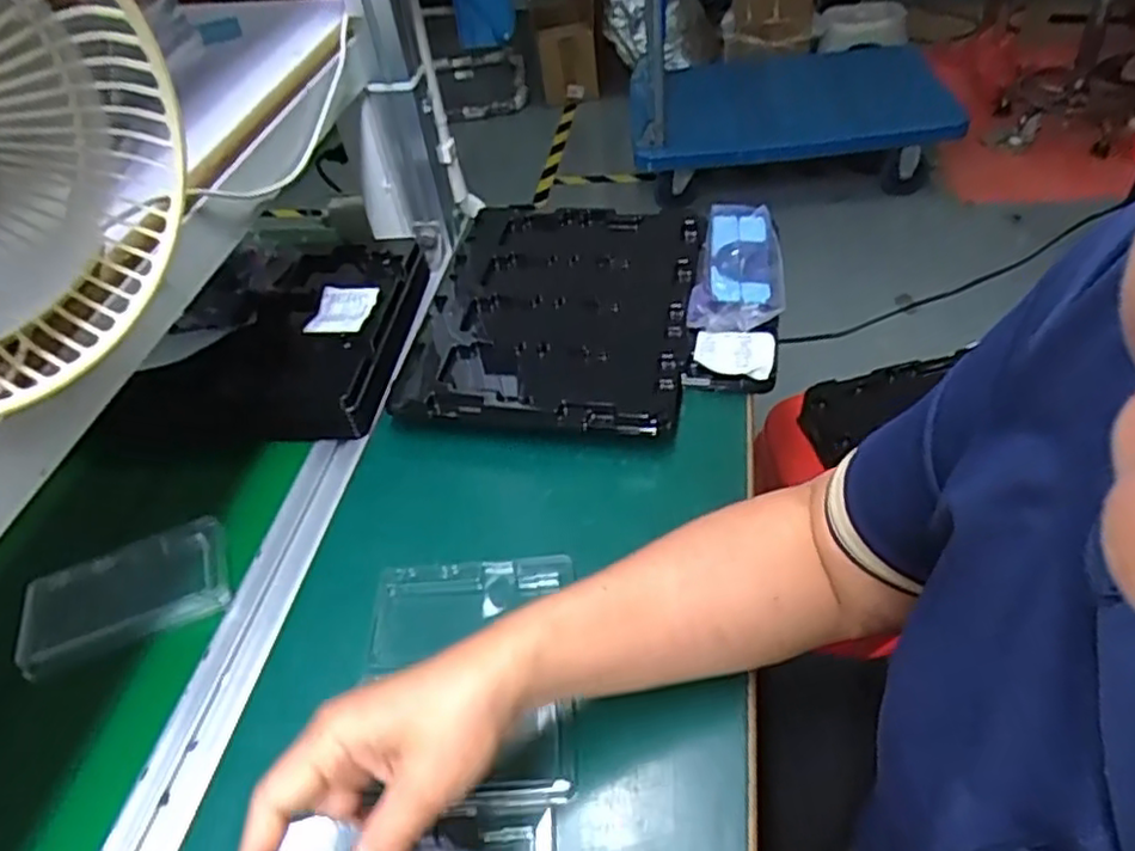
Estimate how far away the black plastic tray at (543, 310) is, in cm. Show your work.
Opposite edges: (409, 350), (689, 350)
Real size ≈ 24.2 cm
Apparent size = 689 − 409 = 280 px
Focal length ≈ 770 px
Depth = focal length × real size / apparent size = 770 × 24.2 / 280 = 66.5 cm
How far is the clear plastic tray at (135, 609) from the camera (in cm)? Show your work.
Opposite edges: (15, 643), (227, 562)
Real size ≈ 15.4 cm
Apparent size = √((227 − 15)² + (643 − 562)²) = 227 px
Depth = focal length × real size / apparent size = 770 × 15.4 / 227 = 52.2 cm
